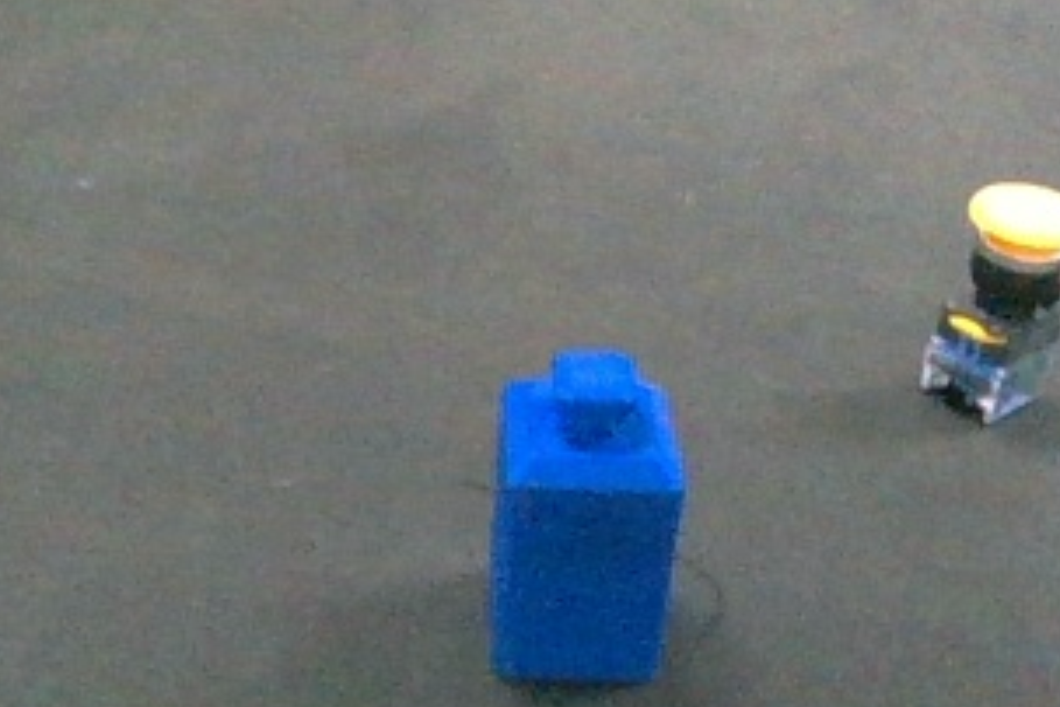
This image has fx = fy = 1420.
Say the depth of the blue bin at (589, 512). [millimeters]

362

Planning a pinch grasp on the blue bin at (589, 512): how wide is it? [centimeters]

4.8

